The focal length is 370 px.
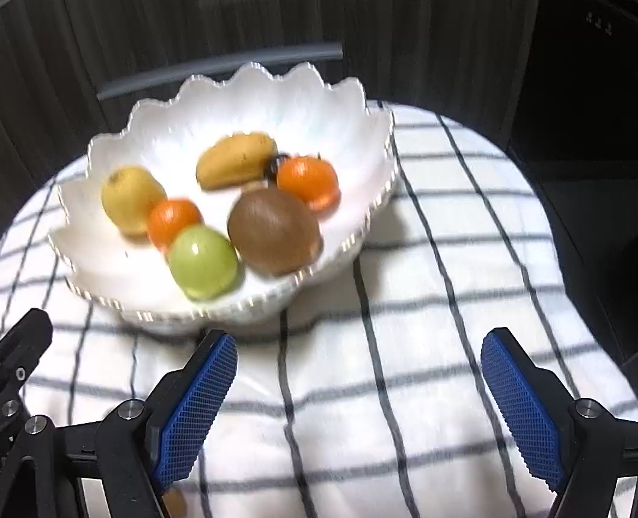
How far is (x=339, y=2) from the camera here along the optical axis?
58.9 cm

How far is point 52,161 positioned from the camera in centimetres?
85.3

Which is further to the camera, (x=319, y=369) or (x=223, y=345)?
(x=319, y=369)

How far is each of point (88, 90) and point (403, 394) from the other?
0.92 meters

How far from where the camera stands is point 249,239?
0.786 ft

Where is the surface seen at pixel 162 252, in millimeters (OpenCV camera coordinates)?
(-121, -3, 269)

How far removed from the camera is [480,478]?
0.17 m

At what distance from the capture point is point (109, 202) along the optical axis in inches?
10.23

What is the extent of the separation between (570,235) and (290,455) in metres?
0.67

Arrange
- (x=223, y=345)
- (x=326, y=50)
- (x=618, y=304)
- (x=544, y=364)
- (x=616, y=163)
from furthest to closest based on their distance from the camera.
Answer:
1. (x=326, y=50)
2. (x=618, y=304)
3. (x=616, y=163)
4. (x=544, y=364)
5. (x=223, y=345)

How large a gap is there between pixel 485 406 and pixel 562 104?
62.6cm

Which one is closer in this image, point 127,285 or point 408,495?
point 408,495

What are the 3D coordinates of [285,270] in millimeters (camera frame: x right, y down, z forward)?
(-22, 7, 246)

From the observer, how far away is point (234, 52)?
2.203 feet

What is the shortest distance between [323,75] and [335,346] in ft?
2.16

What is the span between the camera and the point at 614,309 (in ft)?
1.56

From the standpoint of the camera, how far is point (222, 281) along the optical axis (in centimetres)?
24.5

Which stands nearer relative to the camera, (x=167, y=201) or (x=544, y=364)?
(x=544, y=364)

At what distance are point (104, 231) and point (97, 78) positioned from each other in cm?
64.8

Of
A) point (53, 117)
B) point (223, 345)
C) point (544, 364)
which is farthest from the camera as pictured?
point (53, 117)

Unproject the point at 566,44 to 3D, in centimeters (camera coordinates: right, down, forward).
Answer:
(43.6, -38.1, 47.0)

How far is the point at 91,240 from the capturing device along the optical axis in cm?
26.8

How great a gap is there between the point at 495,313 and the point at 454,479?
117mm
